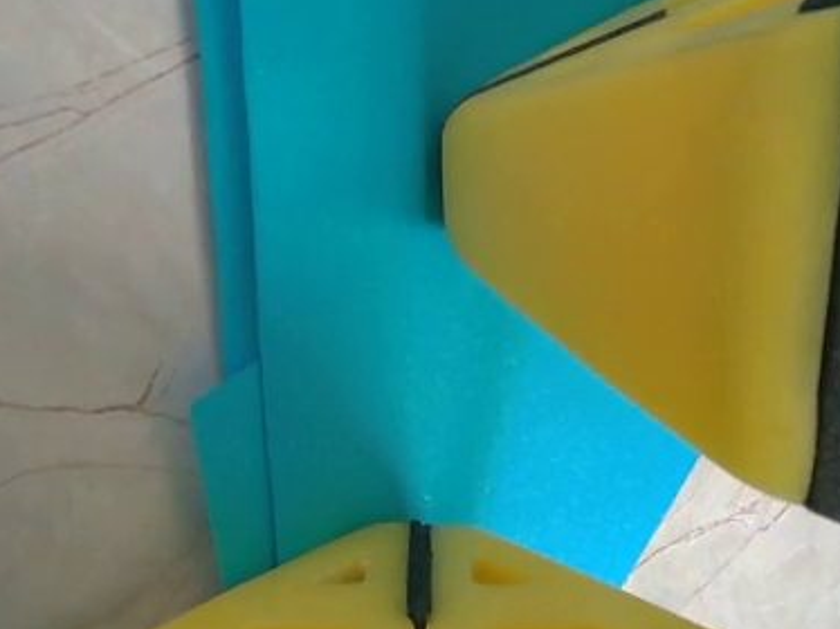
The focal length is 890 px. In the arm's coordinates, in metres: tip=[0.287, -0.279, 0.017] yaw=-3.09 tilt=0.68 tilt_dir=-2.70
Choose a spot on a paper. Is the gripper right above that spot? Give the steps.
Paper: at (425, 41)
Where the gripper would land: (402, 567)
Error right in the picture ≈ 0.001 m
Error up in the picture ≈ 0.056 m
Picture right, in the arm's axes = (cos(yaw), sin(yaw)) = (cos(-3.09), sin(-3.09)) = (-0.999, -0.052)
Picture up, in the arm's axes = (-sin(yaw), cos(yaw)) = (0.052, -0.999)
Move = error right · picture right + error up · picture up = 0.001 · (-0.999, -0.052) + 0.056 · (0.052, -0.999) = (0.002, -0.056) m
Goal = tip + move = (0.287, -0.279) + (0.002, -0.056) = (0.289, -0.335) m
Length of the move = √(0.002² + (-0.056)²) = 0.056 m
Lined up (within 0.02 m)? 0.056 ≥ 0.02, so no
